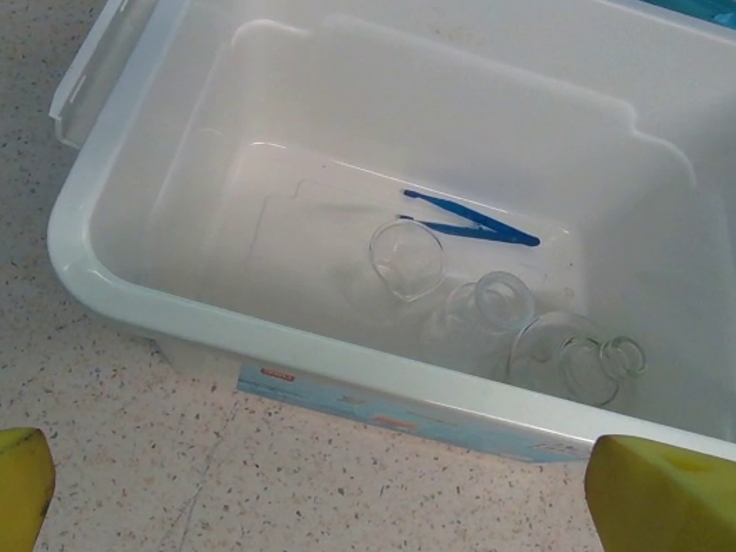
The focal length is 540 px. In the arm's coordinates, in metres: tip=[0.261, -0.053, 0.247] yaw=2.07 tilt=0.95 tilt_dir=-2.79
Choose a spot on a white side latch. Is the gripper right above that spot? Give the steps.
White side latch: pixel (96, 68)
Where the gripper would land: (234, 511)
Gap right in the image ≈ -0.076 m
Gap up in the image ≈ 0.154 m
Image right, in the arm's axes = (cos(yaw), sin(yaw)) = (cos(2.07), sin(2.07)) = (-0.479, 0.878)
Image up, in the arm's axes = (-sin(yaw), cos(yaw)) = (-0.878, -0.479)
Move = gap right × image right + gap up × image up = -0.076 × (-0.479, 0.878) + 0.154 × (-0.878, -0.479) = (-0.099, -0.140) m
Target = tip + move = (0.261, -0.053) + (-0.099, -0.140) = (0.162, -0.193) m
Distance to move = √((-0.099)² + (-0.140)²) = 0.171 m
Lined up (within 0.02 m)? 0.171 ≥ 0.02, so no
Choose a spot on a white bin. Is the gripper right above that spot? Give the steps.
White bin: pixel (324, 72)
Where the gripper would land: (234, 511)
Gap right in the image ≈ 0.034 m
Gap up in the image ≈ 0.252 m
Image right, in the arm's axes = (cos(yaw), sin(yaw)) = (cos(2.07), sin(2.07)) = (-0.479, 0.878)
Image up, in the arm's axes = (-sin(yaw), cos(yaw)) = (-0.878, -0.479)
Move = gap right × image right + gap up × image up = 0.034 × (-0.479, 0.878) + 0.252 × (-0.878, -0.479) = (-0.238, -0.091) m
Target = tip + move = (0.261, -0.053) + (-0.238, -0.091) = (0.023, -0.144) m
Distance to move = √((-0.238)² + (-0.091)²) = 0.255 m
Lined up (within 0.02 m)? 0.255 ≥ 0.02, so no
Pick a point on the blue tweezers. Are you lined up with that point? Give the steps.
Blue tweezers: pixel (490, 230)
Where the gripper would land: (234, 511)
Gap right in the image ≈ 0.178 m
Gap up in the image ≈ 0.198 m
Image right, in the arm's axes = (cos(yaw), sin(yaw)) = (cos(2.07), sin(2.07)) = (-0.479, 0.878)
Image up, in the arm's axes = (-sin(yaw), cos(yaw)) = (-0.878, -0.479)
Move = gap right × image right + gap up × image up = 0.178 × (-0.479, 0.878) + 0.198 × (-0.878, -0.479) = (-0.259, 0.061) m
Target = tip + move = (0.261, -0.053) + (-0.259, 0.061) = (0.002, 0.008) m
Distance to move = √((-0.259)² + 0.061²) = 0.266 m
Lined up (within 0.02 m)? 0.266 ≥ 0.02, so no
